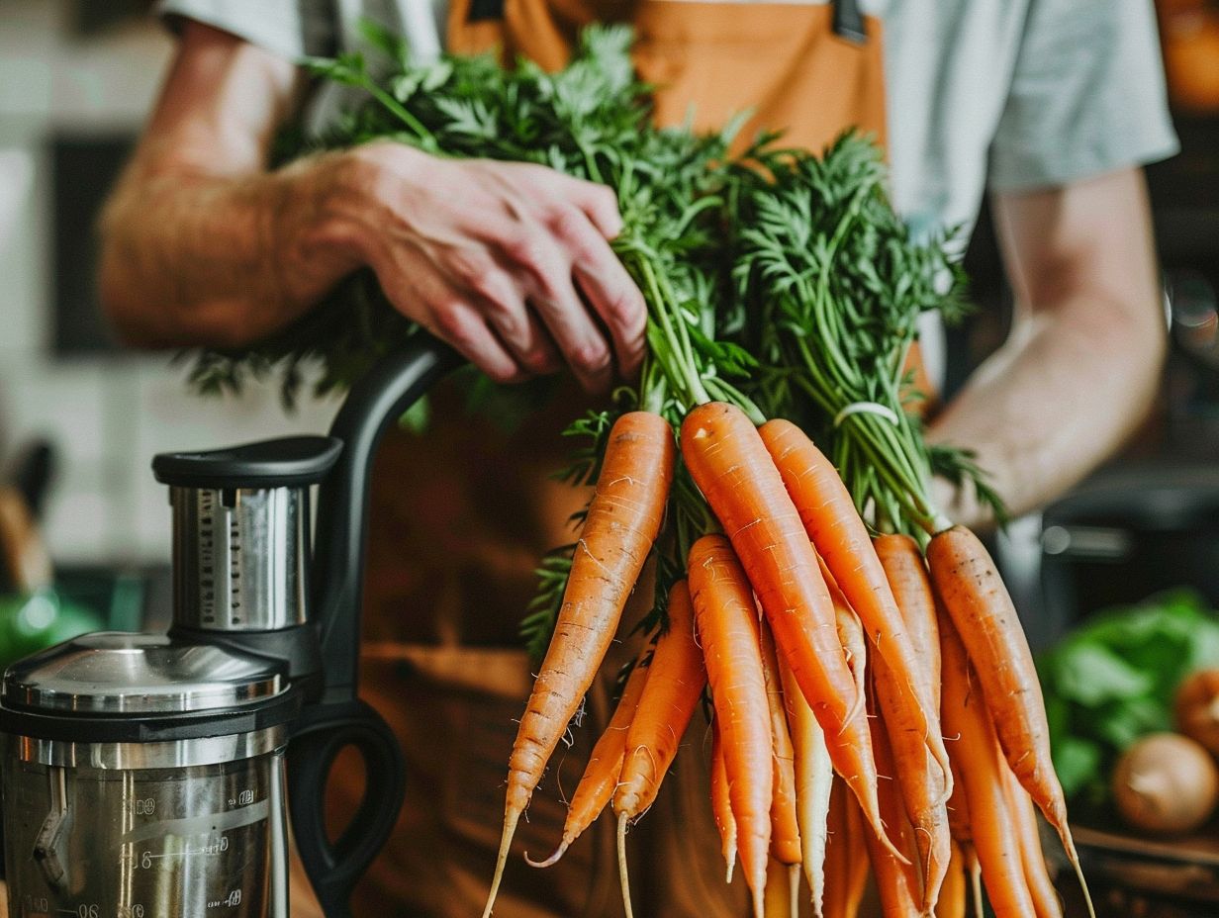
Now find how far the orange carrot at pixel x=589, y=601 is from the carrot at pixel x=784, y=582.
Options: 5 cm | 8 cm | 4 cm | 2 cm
8 cm
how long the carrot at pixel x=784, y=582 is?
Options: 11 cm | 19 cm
19 cm
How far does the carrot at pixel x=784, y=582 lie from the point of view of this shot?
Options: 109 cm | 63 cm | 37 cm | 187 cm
63 cm
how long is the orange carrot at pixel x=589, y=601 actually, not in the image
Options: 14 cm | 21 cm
21 cm
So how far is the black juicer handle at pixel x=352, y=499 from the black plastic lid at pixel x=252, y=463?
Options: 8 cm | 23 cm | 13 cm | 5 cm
5 cm
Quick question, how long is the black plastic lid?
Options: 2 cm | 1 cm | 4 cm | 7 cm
7 cm
